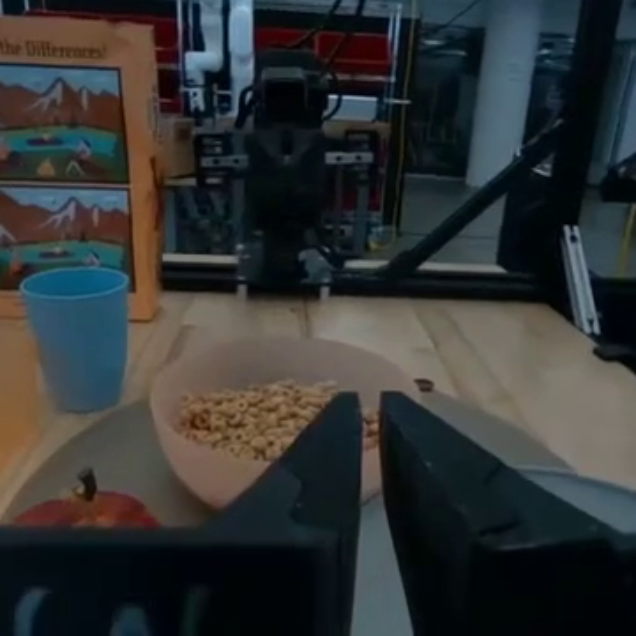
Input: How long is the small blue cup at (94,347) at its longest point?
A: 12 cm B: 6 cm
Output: A
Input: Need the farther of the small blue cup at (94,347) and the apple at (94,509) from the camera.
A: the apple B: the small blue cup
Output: B
